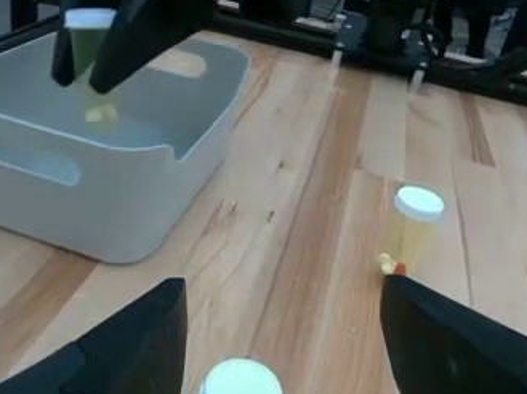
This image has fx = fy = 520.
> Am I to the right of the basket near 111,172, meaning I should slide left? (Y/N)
Y
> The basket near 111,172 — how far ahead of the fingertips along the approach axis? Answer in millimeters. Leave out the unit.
158
